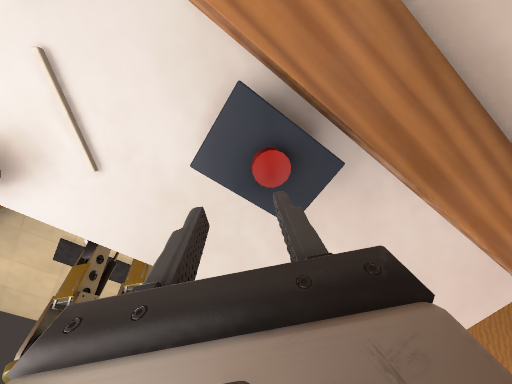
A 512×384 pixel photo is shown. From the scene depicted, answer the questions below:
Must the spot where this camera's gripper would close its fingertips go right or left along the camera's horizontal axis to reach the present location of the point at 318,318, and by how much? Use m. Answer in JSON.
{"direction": "right", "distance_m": 0.028}

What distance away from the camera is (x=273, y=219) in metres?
0.311

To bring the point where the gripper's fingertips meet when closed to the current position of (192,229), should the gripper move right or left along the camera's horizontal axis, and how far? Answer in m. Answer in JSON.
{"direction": "left", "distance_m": 0.028}

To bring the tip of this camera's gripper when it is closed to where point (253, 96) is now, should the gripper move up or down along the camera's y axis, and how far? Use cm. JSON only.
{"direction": "up", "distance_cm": 9.7}

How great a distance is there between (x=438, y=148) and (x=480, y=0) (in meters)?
0.114

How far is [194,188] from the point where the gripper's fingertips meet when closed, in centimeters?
15.2

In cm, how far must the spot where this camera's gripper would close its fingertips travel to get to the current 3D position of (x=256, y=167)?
4.3

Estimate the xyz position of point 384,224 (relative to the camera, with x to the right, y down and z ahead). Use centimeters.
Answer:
(22.9, 5.8, 33.0)

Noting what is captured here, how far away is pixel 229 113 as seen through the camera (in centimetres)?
16.3

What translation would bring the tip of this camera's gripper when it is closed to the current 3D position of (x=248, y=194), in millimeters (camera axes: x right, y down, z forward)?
(5, -12, 44)

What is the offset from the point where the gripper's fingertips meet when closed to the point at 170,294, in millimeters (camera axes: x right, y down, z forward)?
(-15, 19, -91)

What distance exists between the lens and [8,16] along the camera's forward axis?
0.626 ft

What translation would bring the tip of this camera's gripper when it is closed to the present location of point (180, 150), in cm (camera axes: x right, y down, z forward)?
(-9.1, -7.2, 10.4)

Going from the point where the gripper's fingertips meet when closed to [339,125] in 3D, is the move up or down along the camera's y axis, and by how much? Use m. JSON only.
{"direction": "up", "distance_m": 0.081}

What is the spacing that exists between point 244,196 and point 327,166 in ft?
0.298

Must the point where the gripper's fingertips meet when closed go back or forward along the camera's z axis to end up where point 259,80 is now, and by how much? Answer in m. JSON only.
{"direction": "forward", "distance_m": 0.077}

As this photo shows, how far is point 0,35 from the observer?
0.644 feet

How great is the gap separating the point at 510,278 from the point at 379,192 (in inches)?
16.85

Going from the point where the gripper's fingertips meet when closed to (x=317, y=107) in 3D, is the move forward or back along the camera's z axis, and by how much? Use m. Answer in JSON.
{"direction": "forward", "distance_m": 0.028}

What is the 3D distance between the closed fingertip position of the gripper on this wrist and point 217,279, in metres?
0.091
